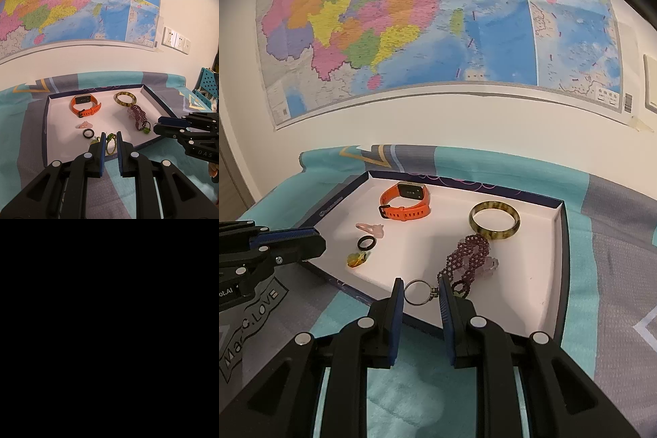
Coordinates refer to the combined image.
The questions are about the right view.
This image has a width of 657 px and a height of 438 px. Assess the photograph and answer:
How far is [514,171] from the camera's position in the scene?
294mm

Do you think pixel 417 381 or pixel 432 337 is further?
pixel 432 337

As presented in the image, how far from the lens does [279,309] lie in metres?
0.163

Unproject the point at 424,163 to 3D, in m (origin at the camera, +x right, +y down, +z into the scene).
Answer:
(-0.022, -0.097, 0.353)

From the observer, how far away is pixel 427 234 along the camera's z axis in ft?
0.771

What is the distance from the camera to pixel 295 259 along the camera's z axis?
0.384 feet

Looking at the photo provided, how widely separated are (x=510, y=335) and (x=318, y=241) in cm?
14.0

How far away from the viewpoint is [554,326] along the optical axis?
0.125 meters

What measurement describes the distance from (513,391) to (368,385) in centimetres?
12.8

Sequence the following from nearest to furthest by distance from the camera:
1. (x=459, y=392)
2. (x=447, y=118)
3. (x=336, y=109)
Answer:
(x=459, y=392)
(x=447, y=118)
(x=336, y=109)

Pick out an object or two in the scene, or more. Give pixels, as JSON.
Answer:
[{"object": "thin metal ring", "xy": [416, 292]}]

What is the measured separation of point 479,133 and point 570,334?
0.293 metres

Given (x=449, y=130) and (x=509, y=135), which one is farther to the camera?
(x=449, y=130)

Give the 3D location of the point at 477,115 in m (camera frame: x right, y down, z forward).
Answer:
(0.062, -0.161, 0.287)

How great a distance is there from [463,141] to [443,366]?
1.020 feet

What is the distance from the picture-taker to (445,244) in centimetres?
22.1

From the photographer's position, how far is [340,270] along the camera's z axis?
20.3 centimetres

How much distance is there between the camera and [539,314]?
0.489ft
